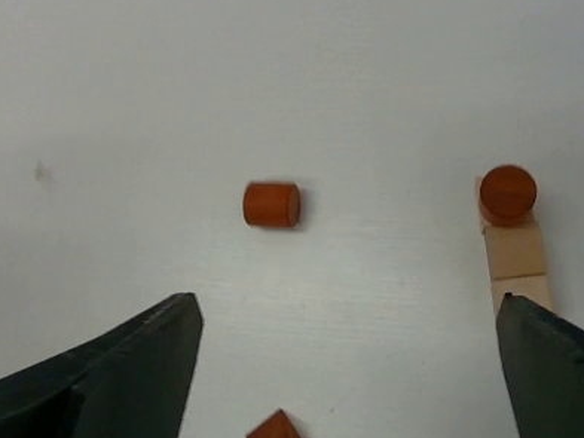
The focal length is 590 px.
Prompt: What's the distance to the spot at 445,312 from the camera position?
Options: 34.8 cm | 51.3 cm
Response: 34.8 cm

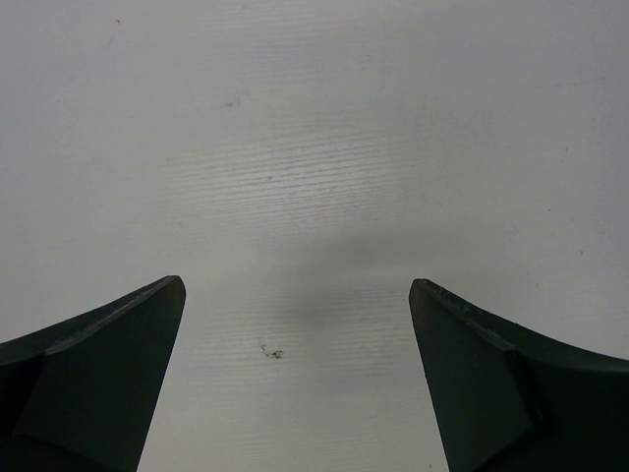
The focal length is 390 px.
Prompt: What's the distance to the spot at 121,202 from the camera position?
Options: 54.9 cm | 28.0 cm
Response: 28.0 cm

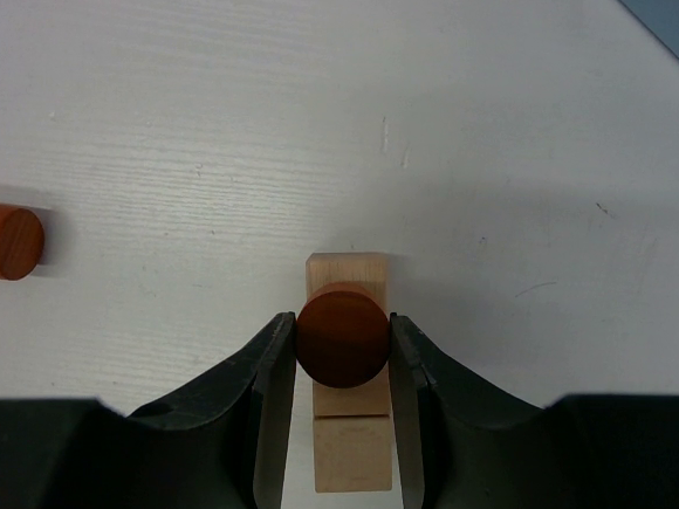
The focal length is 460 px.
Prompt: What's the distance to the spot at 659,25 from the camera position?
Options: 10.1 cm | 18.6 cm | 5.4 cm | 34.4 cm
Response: 18.6 cm

